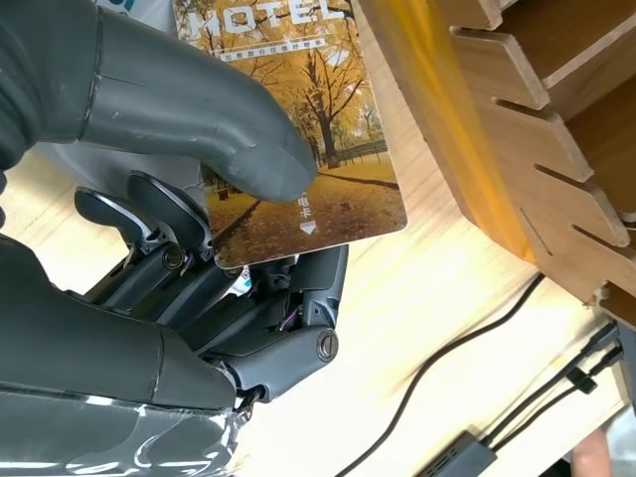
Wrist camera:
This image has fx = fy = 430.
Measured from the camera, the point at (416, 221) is 32.1 cm away.
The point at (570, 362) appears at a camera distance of 44.5 cm.
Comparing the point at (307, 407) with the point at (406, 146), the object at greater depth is the point at (307, 407).
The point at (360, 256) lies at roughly 31.7 cm from the camera.
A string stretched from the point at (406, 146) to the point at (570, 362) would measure 31.3 cm.
